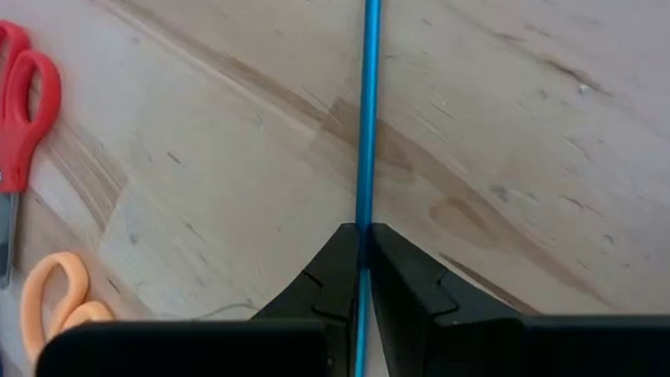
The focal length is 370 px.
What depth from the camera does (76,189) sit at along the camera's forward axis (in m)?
0.163

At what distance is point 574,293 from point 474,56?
0.065 m

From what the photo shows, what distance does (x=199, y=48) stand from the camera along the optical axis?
0.435 feet

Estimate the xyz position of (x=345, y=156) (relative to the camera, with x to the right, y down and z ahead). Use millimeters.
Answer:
(3, -10, 114)

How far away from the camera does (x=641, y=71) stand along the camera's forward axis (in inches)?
3.33

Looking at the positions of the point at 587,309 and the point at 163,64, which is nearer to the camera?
the point at 587,309

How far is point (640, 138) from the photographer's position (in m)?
0.086

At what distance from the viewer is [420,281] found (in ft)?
0.238

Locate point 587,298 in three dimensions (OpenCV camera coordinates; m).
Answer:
(0.062, 0.027, 0.092)

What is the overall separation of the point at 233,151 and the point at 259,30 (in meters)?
0.041

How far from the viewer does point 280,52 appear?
0.120m

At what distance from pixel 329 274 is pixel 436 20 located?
0.074 metres

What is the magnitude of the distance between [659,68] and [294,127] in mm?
94

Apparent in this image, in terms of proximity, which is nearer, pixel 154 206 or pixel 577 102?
pixel 577 102

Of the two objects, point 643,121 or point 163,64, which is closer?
point 643,121

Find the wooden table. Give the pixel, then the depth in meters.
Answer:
(521, 127), 0.095 meters

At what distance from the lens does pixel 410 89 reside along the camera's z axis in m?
0.105

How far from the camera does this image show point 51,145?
168mm
